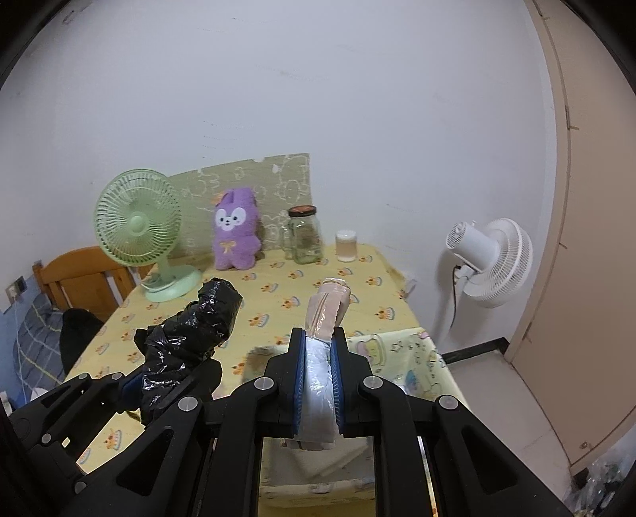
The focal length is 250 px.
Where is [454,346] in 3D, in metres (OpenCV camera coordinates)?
(0.687, 0.359, 1.041)

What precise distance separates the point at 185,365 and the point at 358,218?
0.675m

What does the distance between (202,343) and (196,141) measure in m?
0.683

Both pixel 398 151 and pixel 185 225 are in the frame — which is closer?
pixel 398 151

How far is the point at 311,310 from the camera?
0.126m

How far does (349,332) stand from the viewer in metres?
0.401

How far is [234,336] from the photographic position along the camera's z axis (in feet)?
1.349

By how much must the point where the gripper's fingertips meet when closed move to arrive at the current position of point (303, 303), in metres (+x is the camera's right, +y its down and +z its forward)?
(-0.025, 0.022, 0.360)

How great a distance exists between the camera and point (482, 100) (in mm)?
524

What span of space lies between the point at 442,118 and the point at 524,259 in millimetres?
481

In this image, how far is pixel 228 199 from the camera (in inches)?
24.68

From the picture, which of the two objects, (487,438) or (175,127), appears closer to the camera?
(487,438)

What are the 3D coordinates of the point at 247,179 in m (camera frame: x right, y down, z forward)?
(-0.196, -0.270, 0.644)

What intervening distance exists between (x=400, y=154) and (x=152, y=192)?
65.4 cm

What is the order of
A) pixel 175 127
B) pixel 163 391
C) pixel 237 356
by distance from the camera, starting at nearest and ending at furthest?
pixel 163 391 → pixel 237 356 → pixel 175 127

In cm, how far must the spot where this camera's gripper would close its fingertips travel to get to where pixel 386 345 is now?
15.1

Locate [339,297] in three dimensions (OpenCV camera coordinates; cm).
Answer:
(1.2, 1.2, 12.6)

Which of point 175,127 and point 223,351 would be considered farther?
point 175,127

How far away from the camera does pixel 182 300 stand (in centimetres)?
53.0

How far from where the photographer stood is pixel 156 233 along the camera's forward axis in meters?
0.440

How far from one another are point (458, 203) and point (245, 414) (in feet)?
2.822

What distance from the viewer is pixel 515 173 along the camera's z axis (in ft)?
2.106

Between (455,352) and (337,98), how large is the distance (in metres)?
1.229

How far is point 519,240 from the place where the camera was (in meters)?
0.500

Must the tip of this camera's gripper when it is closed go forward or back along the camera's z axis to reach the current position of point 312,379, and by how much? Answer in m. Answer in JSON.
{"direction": "back", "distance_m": 0.029}

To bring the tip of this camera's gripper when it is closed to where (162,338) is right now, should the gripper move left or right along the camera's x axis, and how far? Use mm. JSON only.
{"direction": "left", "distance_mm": 83}

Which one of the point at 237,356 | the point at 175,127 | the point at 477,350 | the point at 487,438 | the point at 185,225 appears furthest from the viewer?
the point at 477,350
